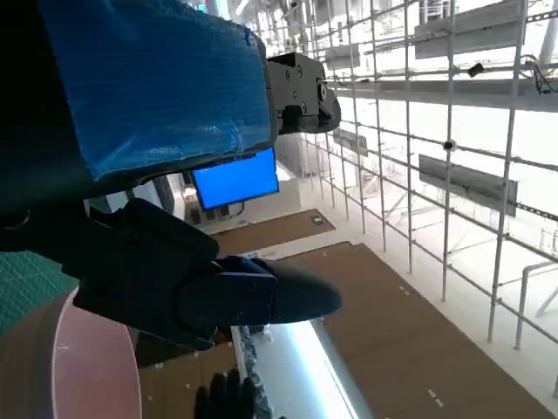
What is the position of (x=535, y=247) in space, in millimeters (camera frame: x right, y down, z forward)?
(1924, 267, 2525)

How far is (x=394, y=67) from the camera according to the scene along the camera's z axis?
3384mm

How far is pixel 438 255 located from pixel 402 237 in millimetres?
515

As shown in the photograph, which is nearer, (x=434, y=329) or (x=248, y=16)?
(x=434, y=329)

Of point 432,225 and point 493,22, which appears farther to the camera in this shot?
point 432,225

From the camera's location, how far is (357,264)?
12.046 feet

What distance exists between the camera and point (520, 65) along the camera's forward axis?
2151 millimetres

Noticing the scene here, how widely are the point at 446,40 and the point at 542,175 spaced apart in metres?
1.248

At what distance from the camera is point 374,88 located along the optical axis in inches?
147.63

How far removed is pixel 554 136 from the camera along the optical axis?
2.141 metres

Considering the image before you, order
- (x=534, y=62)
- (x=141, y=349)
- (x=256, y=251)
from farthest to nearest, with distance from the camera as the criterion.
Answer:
(x=256, y=251) → (x=141, y=349) → (x=534, y=62)

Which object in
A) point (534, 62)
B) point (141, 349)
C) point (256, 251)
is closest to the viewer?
point (534, 62)

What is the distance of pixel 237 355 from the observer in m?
2.717

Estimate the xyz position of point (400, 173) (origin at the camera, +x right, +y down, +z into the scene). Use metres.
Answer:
(1.359, -0.425, 3.785)

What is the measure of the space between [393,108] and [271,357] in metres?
2.753

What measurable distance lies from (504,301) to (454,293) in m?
0.409

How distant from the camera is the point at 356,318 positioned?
9.653 feet

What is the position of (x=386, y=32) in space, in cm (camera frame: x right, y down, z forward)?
(107.8, -177.4, 336.6)

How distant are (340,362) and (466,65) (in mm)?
2438

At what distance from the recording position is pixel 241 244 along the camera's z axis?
176.11 inches

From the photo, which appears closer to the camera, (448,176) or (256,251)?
(448,176)

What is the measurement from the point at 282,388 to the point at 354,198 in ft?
9.314

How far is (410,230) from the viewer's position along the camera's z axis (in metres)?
3.774
